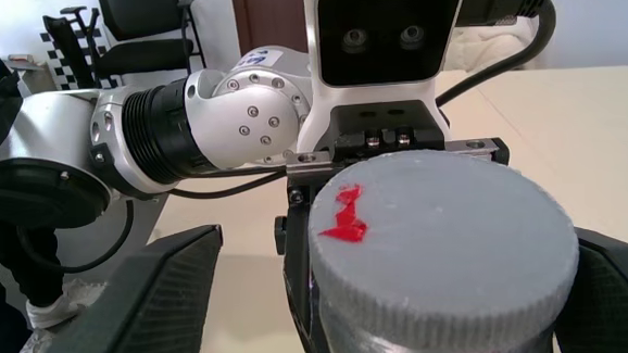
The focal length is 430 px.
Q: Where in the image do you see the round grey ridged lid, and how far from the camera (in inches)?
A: (x=440, y=249), 3 in
